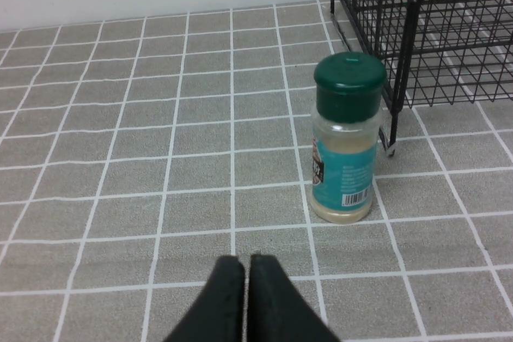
What does the shaker jar measure lengthwise? Measure in centimetres. Reply in plain English.
I'd say 10.6 centimeters.

How wide is the shaker jar where the fingers would close on it? Measure in centimetres. Reply in plain English.
Looks like 3.5 centimeters.

